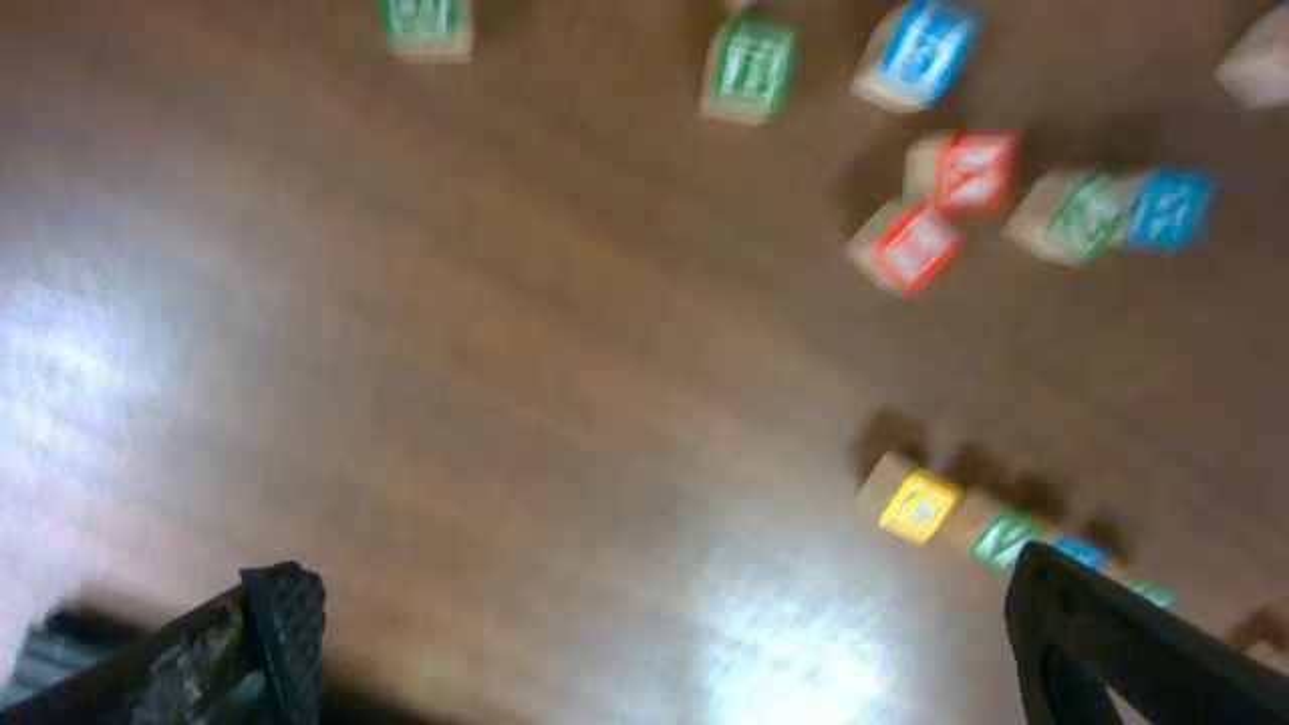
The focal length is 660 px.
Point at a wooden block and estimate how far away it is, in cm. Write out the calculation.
Location: (901, 248)
Opposite edges: (875, 216), (933, 275)
Size in pixels = √((933 - 875)² + (275 - 216)²) = 83 px
Actual size ≈ 3.8 cm
Depth = focal length × actual size / size in pixels = 660 × 3.8 / 83 = 30.2 cm
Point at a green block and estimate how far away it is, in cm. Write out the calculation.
Location: (999, 544)
Opposite edges: (984, 565), (1028, 518)
Size in pixels = √((1028 - 984)² + (565 - 518)²) = 64 px
Actual size ≈ 3.3 cm
Depth = focal length × actual size / size in pixels = 660 × 3.3 / 64 = 34.0 cm
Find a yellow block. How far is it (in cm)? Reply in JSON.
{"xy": [919, 506], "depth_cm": 33.0}
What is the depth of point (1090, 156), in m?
0.317
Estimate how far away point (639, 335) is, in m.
0.329
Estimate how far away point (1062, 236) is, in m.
0.297
